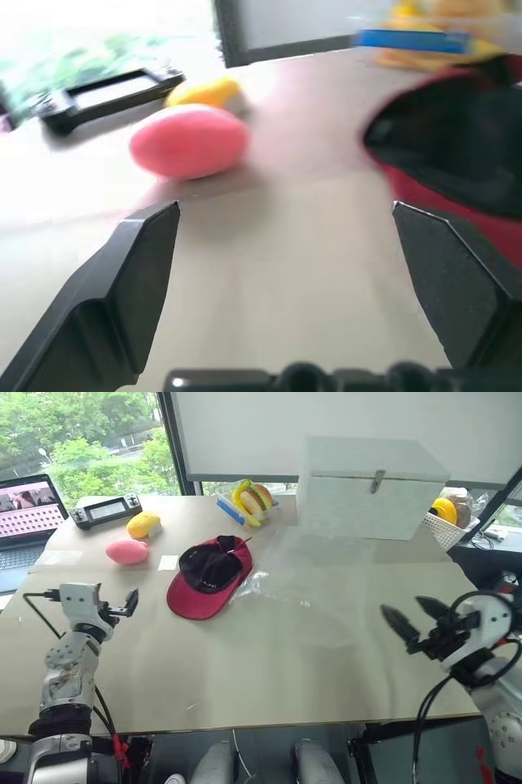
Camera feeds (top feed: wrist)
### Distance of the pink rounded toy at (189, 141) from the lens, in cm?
24.5 cm

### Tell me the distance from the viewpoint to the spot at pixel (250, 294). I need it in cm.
18.4 cm

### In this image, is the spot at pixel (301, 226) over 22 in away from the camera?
nope

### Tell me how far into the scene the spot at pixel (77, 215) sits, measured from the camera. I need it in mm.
283 mm

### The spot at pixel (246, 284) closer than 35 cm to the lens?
yep

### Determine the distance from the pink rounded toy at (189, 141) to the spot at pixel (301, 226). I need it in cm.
10.6 cm

